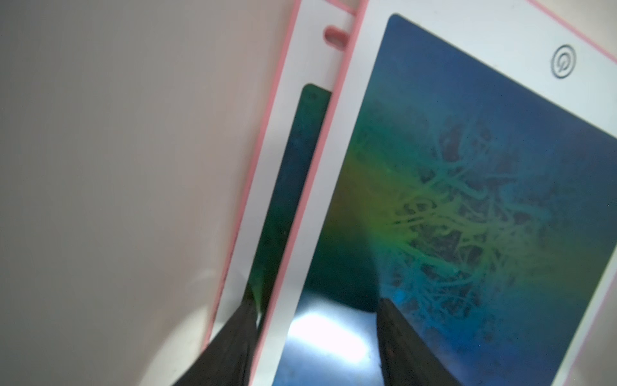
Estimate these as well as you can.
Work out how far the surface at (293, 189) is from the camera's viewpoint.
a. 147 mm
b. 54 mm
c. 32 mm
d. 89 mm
d
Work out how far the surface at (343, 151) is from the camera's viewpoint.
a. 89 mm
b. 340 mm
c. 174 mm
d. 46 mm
a
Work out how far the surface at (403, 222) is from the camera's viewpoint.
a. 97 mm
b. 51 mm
a
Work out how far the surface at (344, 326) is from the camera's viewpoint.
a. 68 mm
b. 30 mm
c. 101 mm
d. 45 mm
c
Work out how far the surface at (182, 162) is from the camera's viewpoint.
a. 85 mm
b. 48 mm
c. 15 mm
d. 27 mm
a
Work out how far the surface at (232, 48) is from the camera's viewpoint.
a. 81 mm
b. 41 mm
a
